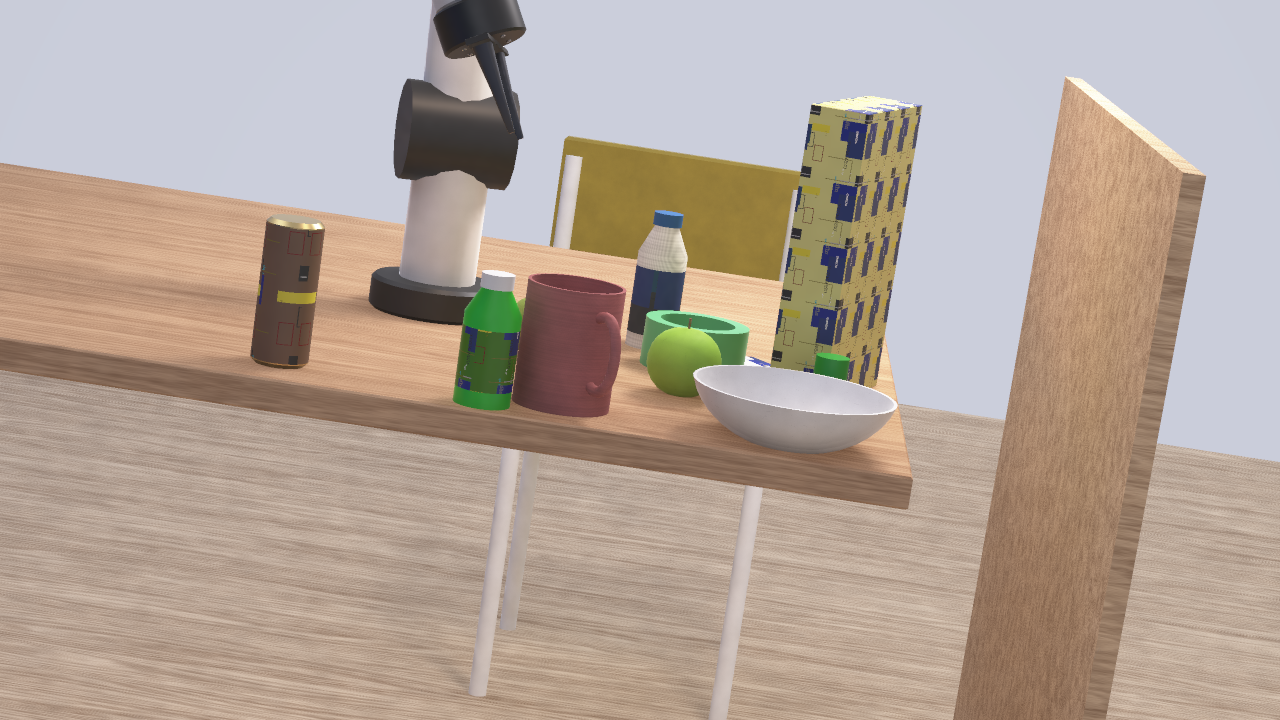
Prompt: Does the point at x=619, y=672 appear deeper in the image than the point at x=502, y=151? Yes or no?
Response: yes

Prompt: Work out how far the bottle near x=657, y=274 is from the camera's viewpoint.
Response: 2.8 m

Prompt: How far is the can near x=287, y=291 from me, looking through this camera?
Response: 2.5 m

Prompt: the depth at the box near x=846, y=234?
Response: 2.6 m

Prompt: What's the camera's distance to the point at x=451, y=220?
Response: 2.8 m

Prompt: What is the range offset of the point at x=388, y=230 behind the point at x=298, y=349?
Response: 0.9 m

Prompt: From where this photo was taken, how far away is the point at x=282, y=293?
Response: 2.5 m

